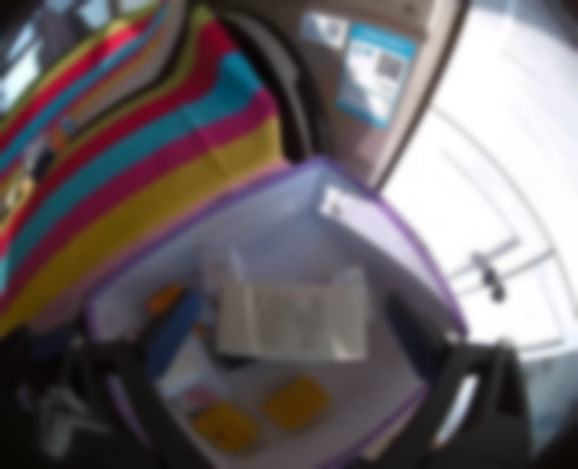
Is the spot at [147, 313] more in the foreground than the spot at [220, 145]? Nope
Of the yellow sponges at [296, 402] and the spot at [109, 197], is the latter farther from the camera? Nope
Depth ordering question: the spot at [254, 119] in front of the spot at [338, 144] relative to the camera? Yep
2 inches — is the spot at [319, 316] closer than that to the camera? Nope
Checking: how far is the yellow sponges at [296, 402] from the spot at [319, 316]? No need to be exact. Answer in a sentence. The 3D distance between the yellow sponges at [296, 402] and the spot at [319, 316] comes to 6 inches.
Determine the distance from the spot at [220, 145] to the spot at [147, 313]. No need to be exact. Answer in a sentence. In the real scene, the spot at [220, 145] and the spot at [147, 313] are separated by 9 inches, point to point.
